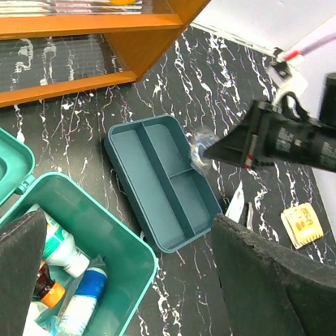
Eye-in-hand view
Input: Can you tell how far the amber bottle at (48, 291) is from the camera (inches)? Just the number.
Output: 14.1
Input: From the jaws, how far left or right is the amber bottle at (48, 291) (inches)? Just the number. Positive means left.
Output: 3.6
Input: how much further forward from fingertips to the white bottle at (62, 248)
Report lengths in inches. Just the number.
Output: 3.8
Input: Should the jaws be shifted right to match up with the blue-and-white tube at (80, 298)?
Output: no
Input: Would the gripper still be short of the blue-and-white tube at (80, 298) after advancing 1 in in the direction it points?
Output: yes
